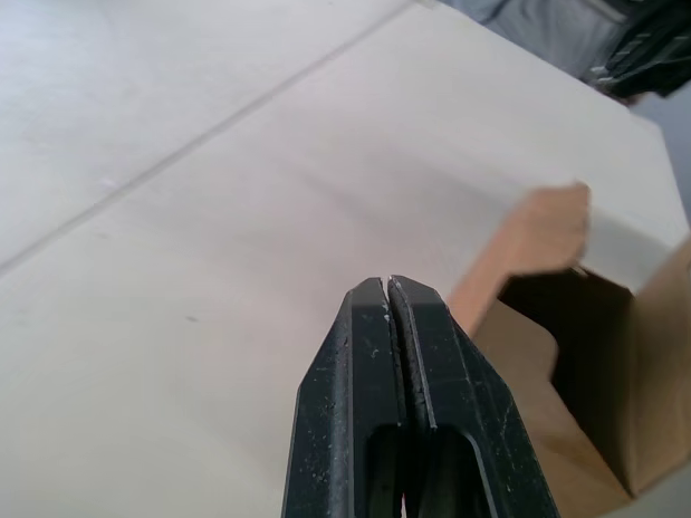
- Estimate depth: the spot at pixel x=22, y=297.
- The scene depth at the spot at pixel x=22, y=297 is 172mm.
- Estimate depth: the spot at pixel x=66, y=133.
- The scene depth at the spot at pixel x=66, y=133 is 232mm.
- Estimate depth: the spot at pixel x=442, y=342.
- The scene depth at the spot at pixel x=442, y=342 is 67mm.
- Estimate depth: the spot at pixel x=20, y=324.
- The scene depth at the spot at pixel x=20, y=324 is 165mm.
- Estimate depth: the spot at pixel x=362, y=324.
- The scene depth at the spot at pixel x=362, y=324 is 71mm.
- Estimate depth: the spot at pixel x=234, y=137.
- The scene depth at the spot at pixel x=234, y=137 is 272mm.
- Give me the depth of the spot at pixel x=228, y=161.
- The camera sees the spot at pixel x=228, y=161 at a depth of 258mm.
- The spot at pixel x=442, y=342 and the spot at pixel x=234, y=137: distance?
- The actual distance between the spot at pixel x=442, y=342 and the spot at pixel x=234, y=137 is close to 238mm.
